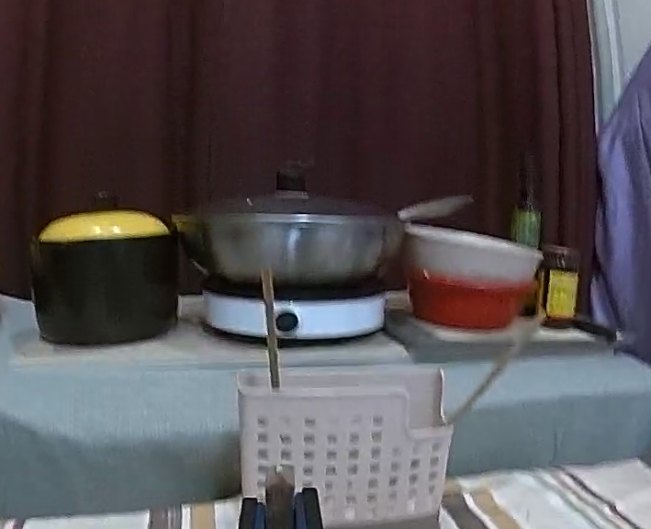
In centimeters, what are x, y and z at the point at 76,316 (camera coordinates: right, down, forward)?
(-32.5, 6.0, 68.5)

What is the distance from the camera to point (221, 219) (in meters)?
0.677

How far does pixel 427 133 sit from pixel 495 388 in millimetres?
672

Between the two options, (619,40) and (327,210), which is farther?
(619,40)

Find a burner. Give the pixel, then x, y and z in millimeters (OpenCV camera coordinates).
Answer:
[332, 317], at (9, 66, 699)

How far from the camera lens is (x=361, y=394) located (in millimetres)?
444

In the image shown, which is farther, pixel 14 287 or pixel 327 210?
pixel 14 287

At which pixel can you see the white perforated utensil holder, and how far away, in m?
(345, 462), 0.448 m

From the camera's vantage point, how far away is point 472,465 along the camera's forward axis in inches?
25.88

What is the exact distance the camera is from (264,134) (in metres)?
1.108

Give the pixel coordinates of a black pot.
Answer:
(106,287)

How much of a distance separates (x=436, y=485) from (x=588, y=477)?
0.849ft

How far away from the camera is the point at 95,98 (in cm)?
104.4

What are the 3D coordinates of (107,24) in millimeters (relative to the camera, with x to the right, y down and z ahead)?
(-425, -512, 1022)

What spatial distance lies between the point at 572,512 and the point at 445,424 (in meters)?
0.192

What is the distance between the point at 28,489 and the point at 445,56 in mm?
1135

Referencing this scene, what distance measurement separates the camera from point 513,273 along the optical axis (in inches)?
30.87

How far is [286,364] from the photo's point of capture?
26.46 inches

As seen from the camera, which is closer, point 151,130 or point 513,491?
point 513,491

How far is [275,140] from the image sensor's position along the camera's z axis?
1.114 m
